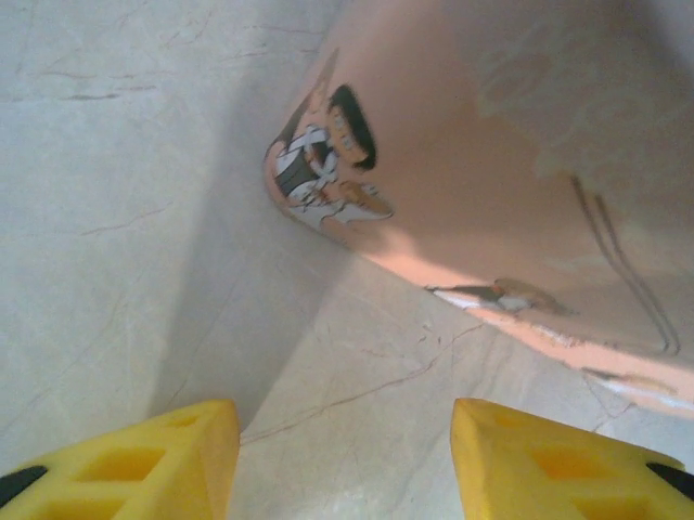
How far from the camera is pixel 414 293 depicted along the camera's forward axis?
117 mm

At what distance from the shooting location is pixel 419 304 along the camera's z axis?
0.386 ft

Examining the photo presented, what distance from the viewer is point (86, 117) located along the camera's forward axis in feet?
0.28

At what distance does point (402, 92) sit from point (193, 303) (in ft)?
0.21

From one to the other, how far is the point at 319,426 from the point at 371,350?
0.075 ft

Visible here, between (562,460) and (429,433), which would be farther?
(429,433)

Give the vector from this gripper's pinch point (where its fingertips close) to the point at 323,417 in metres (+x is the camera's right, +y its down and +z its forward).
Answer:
(-0.005, 0.003, 0.012)

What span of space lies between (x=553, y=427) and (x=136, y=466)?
0.07 metres

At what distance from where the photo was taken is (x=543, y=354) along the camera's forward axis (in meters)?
0.14

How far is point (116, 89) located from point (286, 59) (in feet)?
0.13

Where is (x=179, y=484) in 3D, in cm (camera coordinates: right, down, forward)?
(-2.4, 3.3, 6.1)

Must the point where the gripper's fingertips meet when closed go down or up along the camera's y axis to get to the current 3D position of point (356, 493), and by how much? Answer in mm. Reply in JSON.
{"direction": "down", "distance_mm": 24}

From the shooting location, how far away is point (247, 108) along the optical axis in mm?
100

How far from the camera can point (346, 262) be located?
0.358ft

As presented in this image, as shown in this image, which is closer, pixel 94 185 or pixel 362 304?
pixel 94 185

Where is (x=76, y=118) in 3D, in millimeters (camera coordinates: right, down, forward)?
(-54, -29, 85)

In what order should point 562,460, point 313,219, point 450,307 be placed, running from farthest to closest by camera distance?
1. point 450,307
2. point 313,219
3. point 562,460

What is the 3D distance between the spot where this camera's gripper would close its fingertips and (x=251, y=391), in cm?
2.3

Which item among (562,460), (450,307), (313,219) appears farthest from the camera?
(450,307)

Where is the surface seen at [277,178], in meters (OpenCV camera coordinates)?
(-0.014, -0.018, 0.094)

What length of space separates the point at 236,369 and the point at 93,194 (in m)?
0.05

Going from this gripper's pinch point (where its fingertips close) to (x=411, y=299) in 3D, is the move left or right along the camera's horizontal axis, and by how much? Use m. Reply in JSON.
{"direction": "right", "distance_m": 0.018}

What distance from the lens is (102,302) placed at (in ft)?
0.28

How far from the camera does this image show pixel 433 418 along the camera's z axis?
0.386 feet

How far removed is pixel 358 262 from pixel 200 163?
4.5 centimetres

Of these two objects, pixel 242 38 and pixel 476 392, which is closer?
pixel 242 38

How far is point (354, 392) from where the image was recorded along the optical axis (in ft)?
0.35
